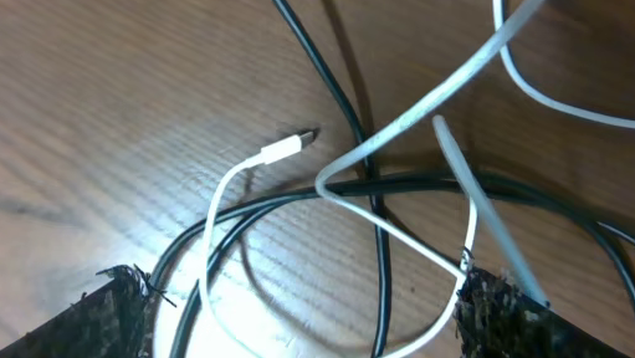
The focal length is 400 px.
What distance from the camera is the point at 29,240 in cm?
20.0

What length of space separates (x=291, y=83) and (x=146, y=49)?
0.241 feet

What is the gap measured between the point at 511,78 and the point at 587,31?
0.035 meters

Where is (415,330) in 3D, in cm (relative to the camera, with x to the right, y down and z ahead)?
(4.4, 6.7, 18.6)

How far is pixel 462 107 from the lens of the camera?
0.177m

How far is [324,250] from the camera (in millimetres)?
187

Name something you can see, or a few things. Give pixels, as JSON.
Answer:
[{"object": "white cable", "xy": [272, 153]}]

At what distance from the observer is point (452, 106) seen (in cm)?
17.7

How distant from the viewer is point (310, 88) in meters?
0.182

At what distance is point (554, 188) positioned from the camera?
0.176 m

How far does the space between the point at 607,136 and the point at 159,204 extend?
20.0 cm

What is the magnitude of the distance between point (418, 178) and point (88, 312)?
0.139 metres

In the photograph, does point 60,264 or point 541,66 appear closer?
point 541,66

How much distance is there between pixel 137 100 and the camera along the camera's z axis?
0.189m

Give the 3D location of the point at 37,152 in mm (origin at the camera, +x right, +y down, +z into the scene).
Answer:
(-143, -14, 196)

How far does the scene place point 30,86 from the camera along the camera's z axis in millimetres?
194

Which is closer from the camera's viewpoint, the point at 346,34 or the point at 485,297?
the point at 485,297

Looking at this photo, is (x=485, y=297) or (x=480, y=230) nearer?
(x=485, y=297)
